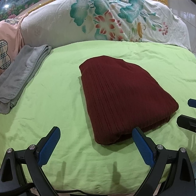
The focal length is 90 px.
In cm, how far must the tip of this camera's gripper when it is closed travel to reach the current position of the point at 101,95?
7.9

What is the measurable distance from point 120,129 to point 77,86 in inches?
8.56

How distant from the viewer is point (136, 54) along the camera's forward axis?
43.3 centimetres

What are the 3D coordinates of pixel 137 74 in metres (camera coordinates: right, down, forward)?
(0.121, -0.073, 0.264)

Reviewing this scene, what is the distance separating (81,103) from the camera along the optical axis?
264mm

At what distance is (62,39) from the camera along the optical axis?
496mm

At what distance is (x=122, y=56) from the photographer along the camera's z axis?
42.6 cm

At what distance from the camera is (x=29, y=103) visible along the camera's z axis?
0.921 feet

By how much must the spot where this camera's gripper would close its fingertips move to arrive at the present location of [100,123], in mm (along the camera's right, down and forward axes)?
(7, 7, 35)

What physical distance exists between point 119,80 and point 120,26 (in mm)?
492

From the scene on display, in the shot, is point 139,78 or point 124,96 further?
point 139,78

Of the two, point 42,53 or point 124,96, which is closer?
point 124,96

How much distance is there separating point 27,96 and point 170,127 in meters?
0.51

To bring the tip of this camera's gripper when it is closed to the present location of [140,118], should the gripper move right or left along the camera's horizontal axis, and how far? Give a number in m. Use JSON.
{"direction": "right", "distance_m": 0.084}

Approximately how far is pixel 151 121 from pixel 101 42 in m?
0.53

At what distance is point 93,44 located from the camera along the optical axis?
1.630 ft

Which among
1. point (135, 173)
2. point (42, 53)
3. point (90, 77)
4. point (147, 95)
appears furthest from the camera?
point (42, 53)

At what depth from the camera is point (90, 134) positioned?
0.20m

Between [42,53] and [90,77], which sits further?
[42,53]

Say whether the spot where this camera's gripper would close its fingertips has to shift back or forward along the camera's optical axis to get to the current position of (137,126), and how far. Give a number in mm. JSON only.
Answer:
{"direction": "forward", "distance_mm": 26}

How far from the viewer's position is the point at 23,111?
256mm

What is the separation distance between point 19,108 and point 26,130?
13.4 cm

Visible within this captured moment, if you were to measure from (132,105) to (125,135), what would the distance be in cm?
6.3

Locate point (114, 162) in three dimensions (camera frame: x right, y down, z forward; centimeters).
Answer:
(3.5, 13.3, 15.6)

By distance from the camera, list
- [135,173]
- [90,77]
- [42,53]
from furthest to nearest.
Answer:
[42,53]
[90,77]
[135,173]

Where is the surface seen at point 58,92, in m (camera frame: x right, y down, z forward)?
(-0.137, -0.018, 0.300)

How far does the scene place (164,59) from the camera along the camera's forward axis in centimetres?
38.7
